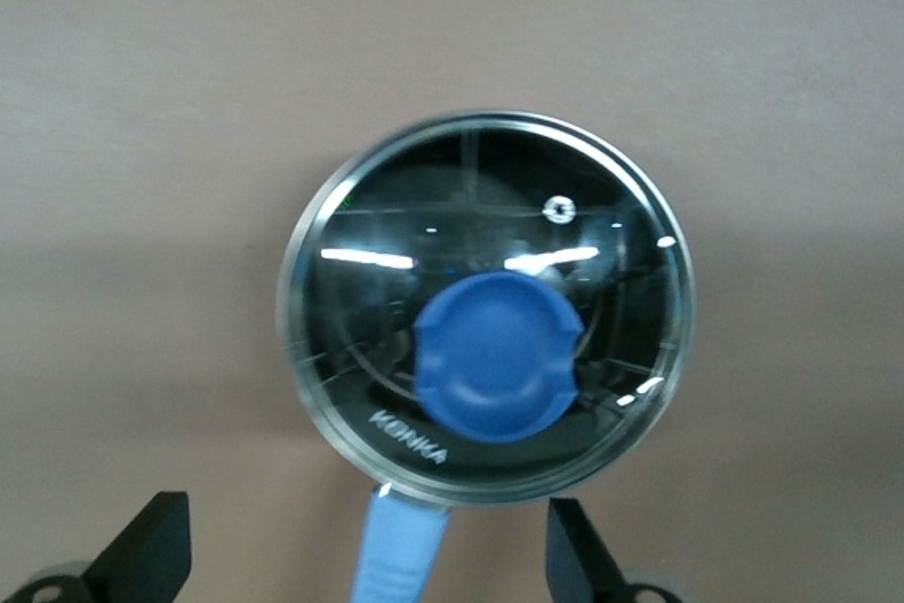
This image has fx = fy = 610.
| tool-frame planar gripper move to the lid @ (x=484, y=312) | Right 37 millimeters and up 55 millimeters. |
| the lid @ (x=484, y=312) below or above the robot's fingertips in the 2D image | Above. |
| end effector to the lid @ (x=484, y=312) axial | 52 millimeters. |
